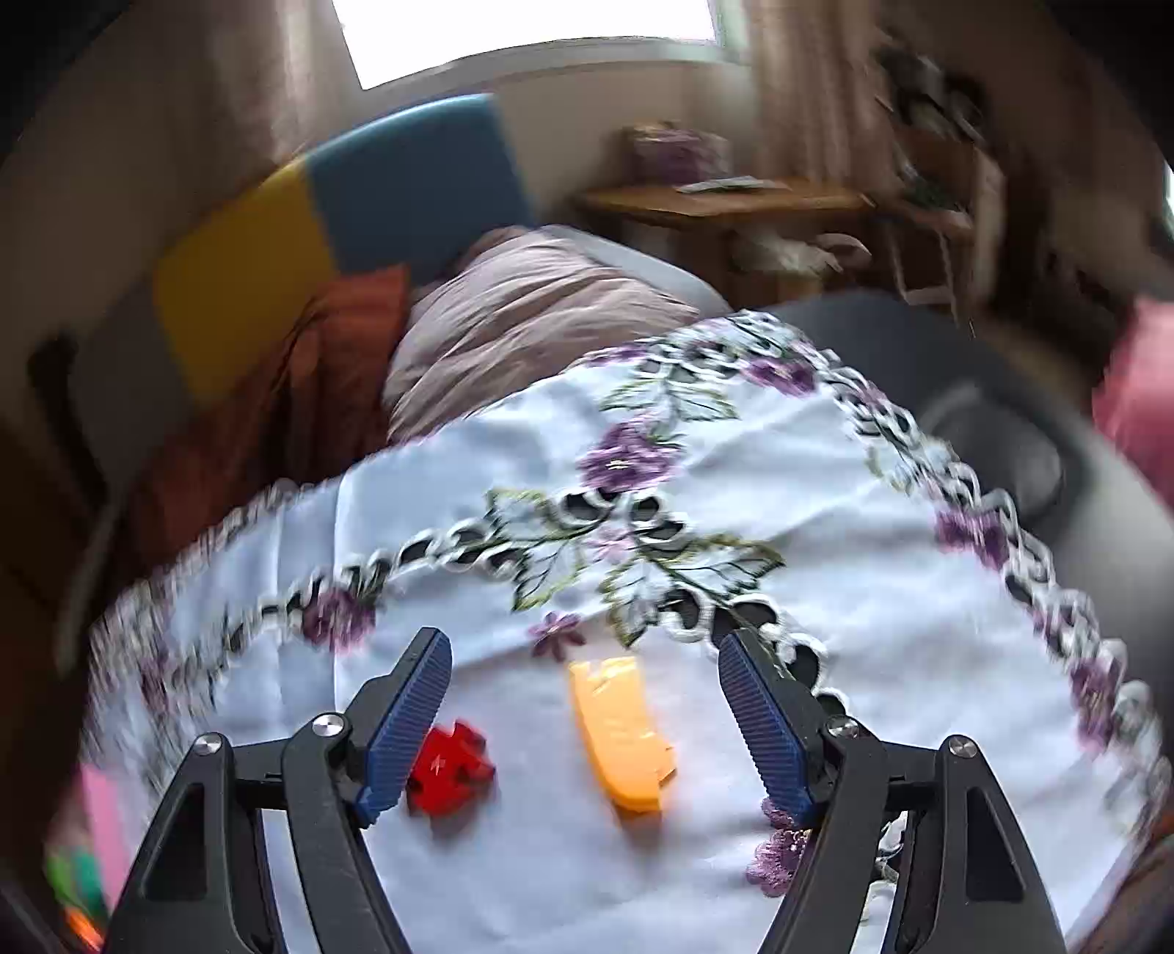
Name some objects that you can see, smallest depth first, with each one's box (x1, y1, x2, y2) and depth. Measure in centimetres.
orange plastic piece: [569, 657, 675, 812]; 15.1 cm
red plastic piece: [407, 721, 495, 816]; 16.9 cm
white embroidered tablecloth: [87, 313, 1169, 954]; 26.3 cm
orange-brown cloth: [103, 266, 410, 600]; 47.9 cm
wooden side table: [575, 179, 873, 307]; 61.5 cm

